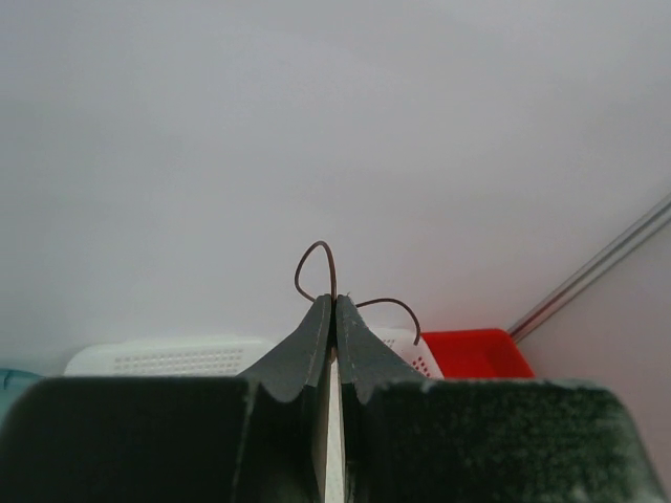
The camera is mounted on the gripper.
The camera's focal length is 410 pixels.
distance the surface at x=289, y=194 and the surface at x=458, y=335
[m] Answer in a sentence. A straight line from the surface at x=289, y=194 to the surface at x=458, y=335 would be 0.568 m long.
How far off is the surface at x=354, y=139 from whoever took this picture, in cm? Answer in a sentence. Measured from the camera, the surface at x=354, y=139 is 39.3 cm away.
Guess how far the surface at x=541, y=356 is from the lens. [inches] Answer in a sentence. The surface at x=541, y=356 is at a depth of 35.8 in.
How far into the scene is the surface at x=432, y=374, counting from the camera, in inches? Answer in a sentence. The depth of the surface at x=432, y=374 is 27.6 in.
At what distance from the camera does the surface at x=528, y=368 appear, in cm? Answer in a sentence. Seen from the camera, the surface at x=528, y=368 lies at a depth of 86.0 cm.
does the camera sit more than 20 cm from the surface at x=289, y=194 Yes
